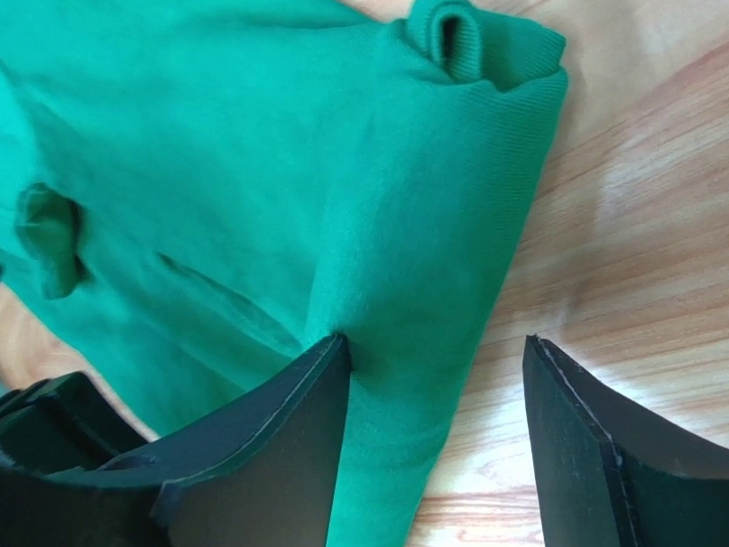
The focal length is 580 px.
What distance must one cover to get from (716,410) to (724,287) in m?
0.031

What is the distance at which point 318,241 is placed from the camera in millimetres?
190

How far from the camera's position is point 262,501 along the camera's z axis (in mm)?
81

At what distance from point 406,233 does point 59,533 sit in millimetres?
104

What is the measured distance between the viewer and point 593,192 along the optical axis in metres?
0.136

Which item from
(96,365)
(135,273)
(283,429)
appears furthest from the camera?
(96,365)

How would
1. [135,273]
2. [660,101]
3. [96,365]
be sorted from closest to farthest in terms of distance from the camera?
1. [660,101]
2. [135,273]
3. [96,365]

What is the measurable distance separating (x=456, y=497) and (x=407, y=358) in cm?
6.7

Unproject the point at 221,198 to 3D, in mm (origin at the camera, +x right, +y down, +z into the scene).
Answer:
(-49, -26, 212)

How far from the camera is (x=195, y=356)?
25.2 centimetres

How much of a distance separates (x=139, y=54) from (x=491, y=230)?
0.480ft

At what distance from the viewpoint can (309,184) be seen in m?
0.185

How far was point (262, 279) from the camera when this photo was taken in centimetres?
21.1

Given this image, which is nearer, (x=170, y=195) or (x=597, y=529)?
(x=597, y=529)

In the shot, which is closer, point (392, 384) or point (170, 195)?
point (392, 384)

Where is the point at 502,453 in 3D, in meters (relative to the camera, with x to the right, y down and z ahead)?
(0.042, 0.055, 0.173)

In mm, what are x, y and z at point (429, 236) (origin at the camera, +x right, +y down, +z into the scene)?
(16, -9, 140)

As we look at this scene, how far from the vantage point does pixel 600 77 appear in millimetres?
129

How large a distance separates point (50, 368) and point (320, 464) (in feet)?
1.018

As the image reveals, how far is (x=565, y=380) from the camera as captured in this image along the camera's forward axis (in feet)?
0.347

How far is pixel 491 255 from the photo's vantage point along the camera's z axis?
0.142 metres

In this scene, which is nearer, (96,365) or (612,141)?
(612,141)

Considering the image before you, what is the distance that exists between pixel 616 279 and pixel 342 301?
69 mm
